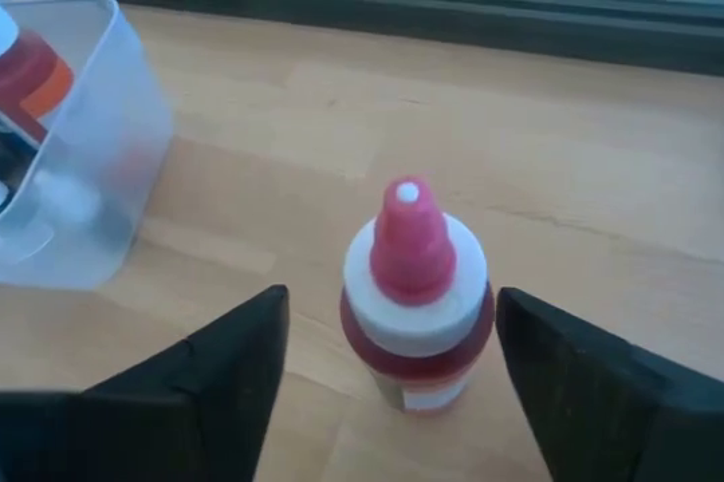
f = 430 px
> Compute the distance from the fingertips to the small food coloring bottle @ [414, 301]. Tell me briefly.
Looks like 0.032 meters.
